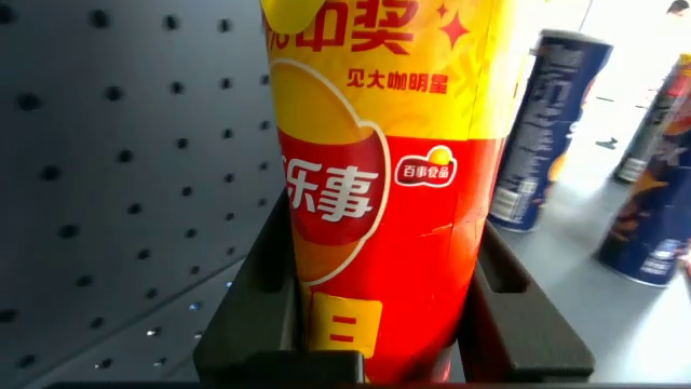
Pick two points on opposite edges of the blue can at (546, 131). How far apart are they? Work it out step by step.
Real span ≈ 20.2 cm
Endpoints: (513, 230), (579, 34)
Span in the image = sqrt((579 - 513)^2 + (230 - 34)^2) = 207 px
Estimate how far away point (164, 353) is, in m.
0.207
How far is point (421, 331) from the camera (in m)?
0.082
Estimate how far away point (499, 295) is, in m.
0.082
